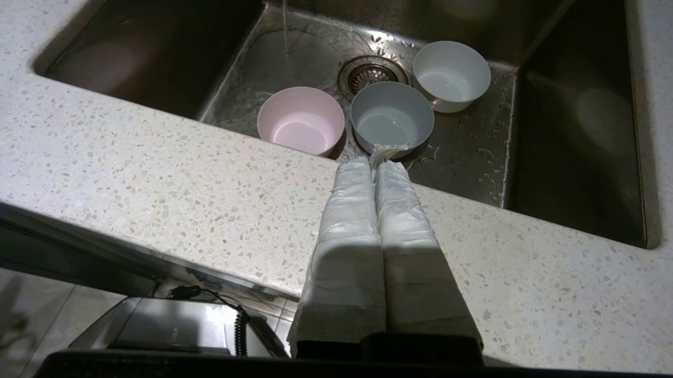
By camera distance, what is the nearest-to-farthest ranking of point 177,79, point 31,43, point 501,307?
point 501,307 < point 31,43 < point 177,79

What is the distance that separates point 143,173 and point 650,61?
443 millimetres

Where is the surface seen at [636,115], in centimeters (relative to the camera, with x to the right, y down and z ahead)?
(26.1, -6.5, 29.0)

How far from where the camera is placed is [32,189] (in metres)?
0.235

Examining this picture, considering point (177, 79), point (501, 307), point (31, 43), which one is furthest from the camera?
point (177, 79)

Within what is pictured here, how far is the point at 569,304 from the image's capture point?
214 mm

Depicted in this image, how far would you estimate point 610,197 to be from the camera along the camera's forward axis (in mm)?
288

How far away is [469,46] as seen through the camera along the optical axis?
536 mm

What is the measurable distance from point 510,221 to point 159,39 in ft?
1.428

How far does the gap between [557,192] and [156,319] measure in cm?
88.1

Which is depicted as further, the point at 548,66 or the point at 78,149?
the point at 548,66

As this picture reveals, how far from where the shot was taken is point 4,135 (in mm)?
251

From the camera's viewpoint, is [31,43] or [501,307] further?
[31,43]

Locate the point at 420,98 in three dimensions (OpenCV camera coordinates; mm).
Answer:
(122, -135, 495)

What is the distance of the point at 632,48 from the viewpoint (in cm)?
32.0

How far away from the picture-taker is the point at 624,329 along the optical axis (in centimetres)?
20.9

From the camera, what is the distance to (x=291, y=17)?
0.613m

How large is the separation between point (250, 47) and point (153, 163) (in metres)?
0.403

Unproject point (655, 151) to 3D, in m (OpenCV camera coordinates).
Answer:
(0.251, -0.030, 0.263)

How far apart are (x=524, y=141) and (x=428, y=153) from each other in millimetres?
132

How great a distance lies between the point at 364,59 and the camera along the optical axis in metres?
0.578

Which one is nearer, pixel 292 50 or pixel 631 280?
pixel 631 280

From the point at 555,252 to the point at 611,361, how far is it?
0.227 feet
